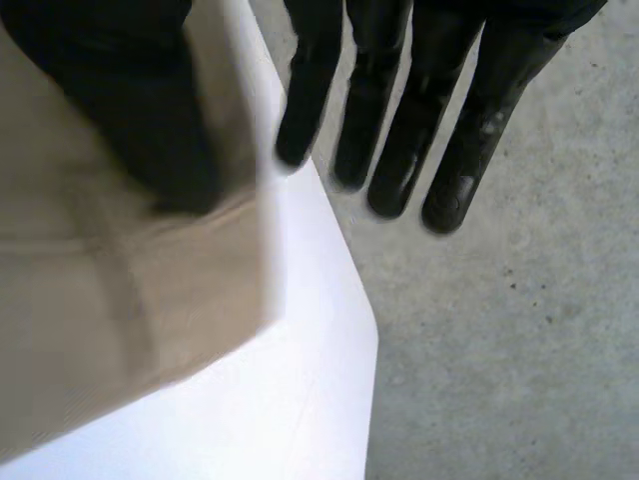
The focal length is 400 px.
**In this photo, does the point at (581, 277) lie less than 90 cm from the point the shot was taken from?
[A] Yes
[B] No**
A

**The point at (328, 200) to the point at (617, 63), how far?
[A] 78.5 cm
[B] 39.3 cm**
B

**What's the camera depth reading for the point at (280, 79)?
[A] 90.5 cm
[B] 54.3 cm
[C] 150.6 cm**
B

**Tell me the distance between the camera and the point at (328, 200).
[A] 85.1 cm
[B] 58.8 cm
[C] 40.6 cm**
B

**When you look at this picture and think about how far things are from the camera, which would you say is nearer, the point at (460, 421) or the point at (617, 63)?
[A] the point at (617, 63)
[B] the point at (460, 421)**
A

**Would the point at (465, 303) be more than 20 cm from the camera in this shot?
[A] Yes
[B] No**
A

